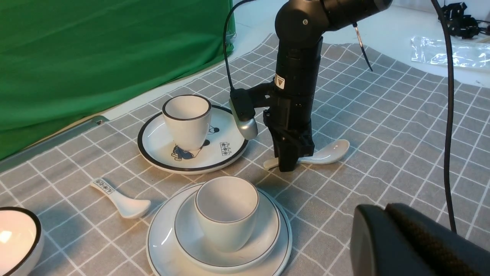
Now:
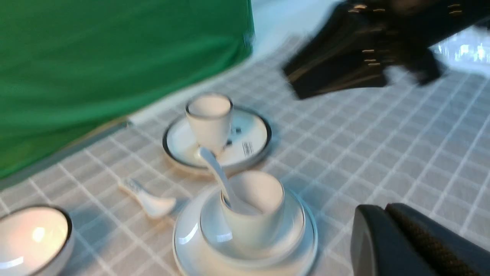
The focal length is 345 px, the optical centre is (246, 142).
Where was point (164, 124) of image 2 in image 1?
[140, 121]
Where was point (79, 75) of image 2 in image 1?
[52, 70]
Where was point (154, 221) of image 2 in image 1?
[128, 222]
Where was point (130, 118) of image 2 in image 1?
[104, 114]
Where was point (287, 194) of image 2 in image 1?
[261, 198]
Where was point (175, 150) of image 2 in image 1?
[151, 150]
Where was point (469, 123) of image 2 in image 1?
[442, 128]
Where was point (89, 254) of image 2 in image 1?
[59, 256]
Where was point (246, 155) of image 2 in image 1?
[224, 155]
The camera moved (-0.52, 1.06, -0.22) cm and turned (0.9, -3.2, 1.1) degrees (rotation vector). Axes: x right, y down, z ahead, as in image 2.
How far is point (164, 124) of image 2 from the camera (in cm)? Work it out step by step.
Same point in image 1: (140, 121)
Lens distortion: small
With the camera's turn undone = (140, 121) rotated by (-0.9, 3.2, -1.1) degrees = (161, 129)
Disparity in y = 129 − 124 = 5 px, too small to triangulate
Depth ≈ 67.3 cm
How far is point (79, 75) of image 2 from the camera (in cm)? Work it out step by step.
Same point in image 1: (52, 70)
Lens distortion: small
With the camera's turn undone = (52, 70) rotated by (-0.9, 3.2, -1.1) degrees = (76, 81)
Disparity in y = 81 − 75 = 6 px, too small to triangulate
Depth ≈ 61.0 cm
